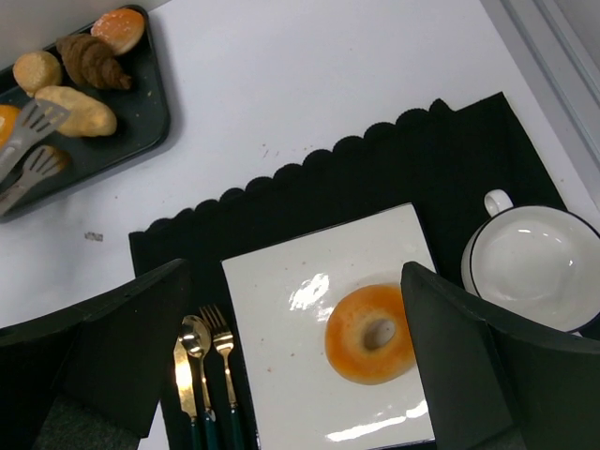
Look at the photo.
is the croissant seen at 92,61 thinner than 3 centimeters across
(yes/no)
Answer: No
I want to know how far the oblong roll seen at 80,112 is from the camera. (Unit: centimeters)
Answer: That's 48.7 centimeters.
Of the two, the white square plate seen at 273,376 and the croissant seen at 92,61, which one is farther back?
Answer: The croissant is more distant.
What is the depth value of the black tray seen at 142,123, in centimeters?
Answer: The black tray seen at 142,123 sits about 50.2 centimeters away.
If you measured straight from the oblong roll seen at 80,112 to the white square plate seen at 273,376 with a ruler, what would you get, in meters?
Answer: Around 0.422 meters, point to point.
